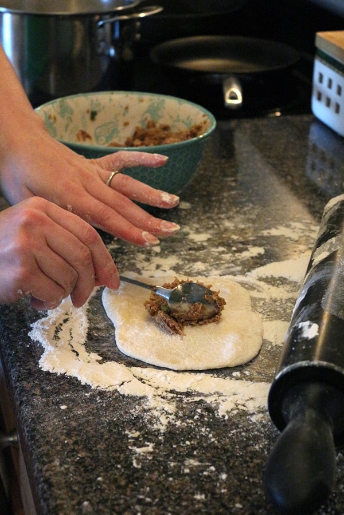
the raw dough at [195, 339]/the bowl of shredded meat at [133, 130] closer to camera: the raw dough
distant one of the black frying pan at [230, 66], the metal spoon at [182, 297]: the black frying pan
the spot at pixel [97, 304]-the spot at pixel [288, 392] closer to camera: the spot at pixel [288, 392]
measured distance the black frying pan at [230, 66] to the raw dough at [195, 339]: 673 millimetres
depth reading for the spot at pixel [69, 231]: 747 millimetres
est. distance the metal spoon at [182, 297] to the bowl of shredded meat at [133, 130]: 339 millimetres
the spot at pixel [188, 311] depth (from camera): 773 millimetres
